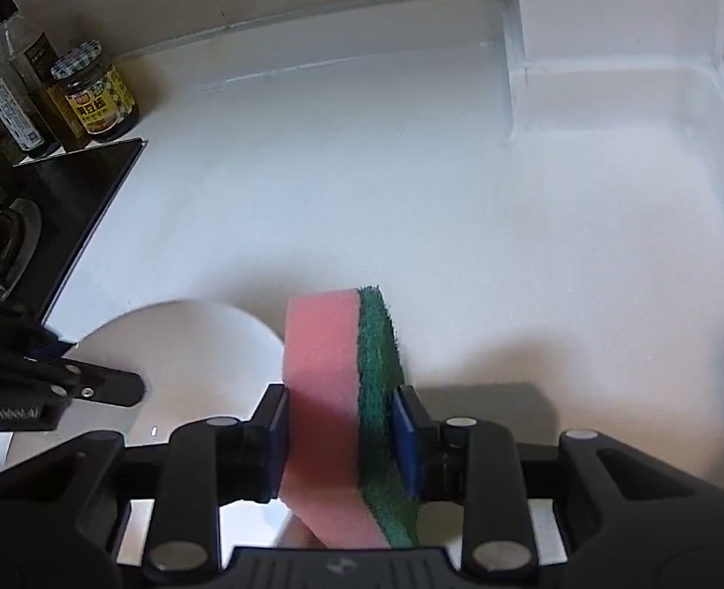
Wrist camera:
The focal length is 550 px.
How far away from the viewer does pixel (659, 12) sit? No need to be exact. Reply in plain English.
Its depth is about 290 mm.
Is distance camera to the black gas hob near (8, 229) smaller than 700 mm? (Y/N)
Y
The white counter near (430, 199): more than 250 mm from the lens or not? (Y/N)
Y
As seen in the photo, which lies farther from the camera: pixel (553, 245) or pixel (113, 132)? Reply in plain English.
My answer is pixel (113, 132).
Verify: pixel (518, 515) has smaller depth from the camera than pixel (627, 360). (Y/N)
Y
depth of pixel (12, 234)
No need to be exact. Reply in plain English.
That's 451 mm.
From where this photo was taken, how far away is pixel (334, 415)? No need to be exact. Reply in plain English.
I'd say 129 mm.
